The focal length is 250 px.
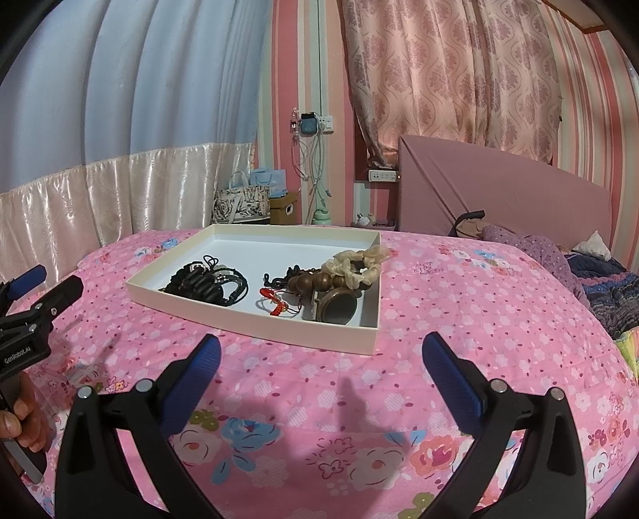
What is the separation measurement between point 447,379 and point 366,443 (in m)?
0.097

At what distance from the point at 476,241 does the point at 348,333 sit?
1.342ft

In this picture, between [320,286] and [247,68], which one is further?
[247,68]

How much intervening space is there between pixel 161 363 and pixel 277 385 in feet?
0.395

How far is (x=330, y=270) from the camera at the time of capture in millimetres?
247

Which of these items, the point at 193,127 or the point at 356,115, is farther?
the point at 356,115

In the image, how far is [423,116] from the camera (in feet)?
3.406

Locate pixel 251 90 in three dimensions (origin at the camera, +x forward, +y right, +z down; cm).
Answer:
(102.4, -35.8, -90.3)

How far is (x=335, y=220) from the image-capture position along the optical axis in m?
1.347

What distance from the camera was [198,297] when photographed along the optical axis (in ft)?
0.805

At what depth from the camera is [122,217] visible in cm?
52.1

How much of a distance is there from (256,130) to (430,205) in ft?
3.299

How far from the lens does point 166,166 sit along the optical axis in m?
0.631

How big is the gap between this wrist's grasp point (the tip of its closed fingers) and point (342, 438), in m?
0.084

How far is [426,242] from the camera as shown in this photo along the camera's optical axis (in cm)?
41.8

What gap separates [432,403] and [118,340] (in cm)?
32.4

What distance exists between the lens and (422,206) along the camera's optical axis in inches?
43.89

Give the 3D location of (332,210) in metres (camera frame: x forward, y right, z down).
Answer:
(1.327, 0.067, -0.285)

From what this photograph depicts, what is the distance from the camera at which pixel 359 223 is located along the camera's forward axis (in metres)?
1.252

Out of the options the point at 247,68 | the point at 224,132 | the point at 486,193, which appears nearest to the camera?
the point at 224,132

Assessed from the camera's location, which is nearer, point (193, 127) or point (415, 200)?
point (193, 127)

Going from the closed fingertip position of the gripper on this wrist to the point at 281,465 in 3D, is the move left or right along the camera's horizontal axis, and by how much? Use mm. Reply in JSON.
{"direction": "left", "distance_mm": 25}

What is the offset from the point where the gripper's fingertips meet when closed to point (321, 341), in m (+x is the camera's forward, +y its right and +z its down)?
(0.083, 0.001, 0.035)

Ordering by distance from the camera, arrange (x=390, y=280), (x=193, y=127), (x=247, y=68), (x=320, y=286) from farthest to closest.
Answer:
1. (x=247, y=68)
2. (x=193, y=127)
3. (x=390, y=280)
4. (x=320, y=286)

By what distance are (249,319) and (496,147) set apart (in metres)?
1.502

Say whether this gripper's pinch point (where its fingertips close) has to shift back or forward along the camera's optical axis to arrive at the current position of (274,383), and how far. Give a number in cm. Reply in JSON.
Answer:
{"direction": "forward", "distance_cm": 5.2}

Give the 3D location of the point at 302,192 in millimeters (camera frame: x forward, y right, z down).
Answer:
(1315, -94, -383)
